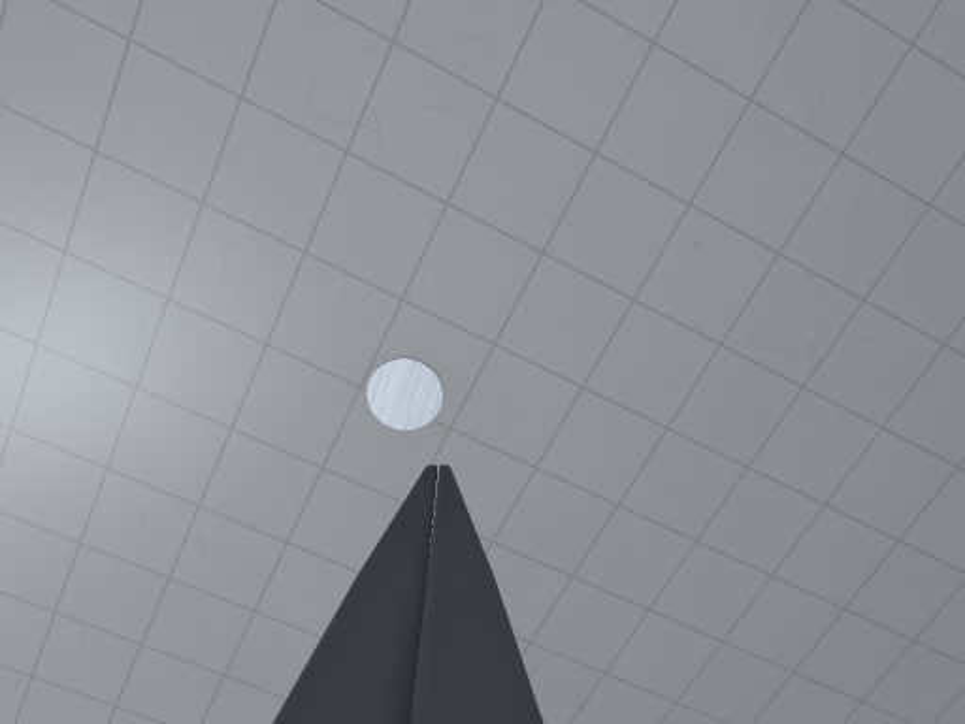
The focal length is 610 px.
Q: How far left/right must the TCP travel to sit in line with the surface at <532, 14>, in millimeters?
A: right: 28
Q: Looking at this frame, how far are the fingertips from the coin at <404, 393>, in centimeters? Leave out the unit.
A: 3.5
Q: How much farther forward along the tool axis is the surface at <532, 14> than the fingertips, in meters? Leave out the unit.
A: 0.030
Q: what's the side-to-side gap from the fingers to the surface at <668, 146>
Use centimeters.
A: right: 6.9
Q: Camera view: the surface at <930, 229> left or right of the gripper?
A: right
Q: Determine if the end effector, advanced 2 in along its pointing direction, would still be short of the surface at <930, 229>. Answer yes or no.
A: no
